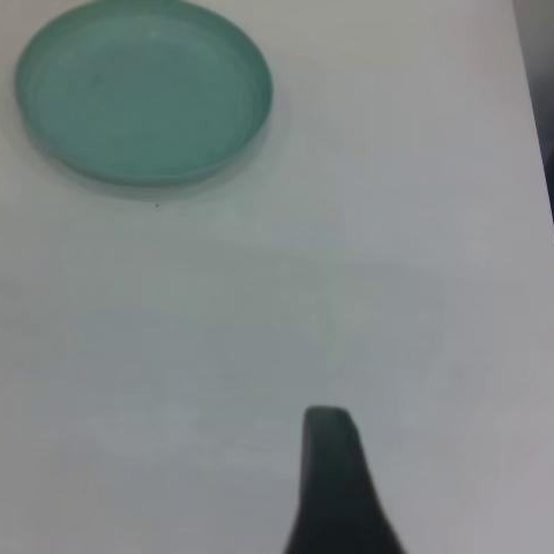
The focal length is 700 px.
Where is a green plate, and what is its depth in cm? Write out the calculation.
Location: (144, 90)
Endpoints: (16, 93), (271, 93)
Apparent span = 271 - 16 = 255 px
Real span ≈ 20.3 cm
Distance from the camera = focal length × real span / apparent span = 700 × 20.3 / 255 = 55.7 cm
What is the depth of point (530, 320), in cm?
49.7
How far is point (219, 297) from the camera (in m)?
0.492
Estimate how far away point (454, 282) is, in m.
0.509
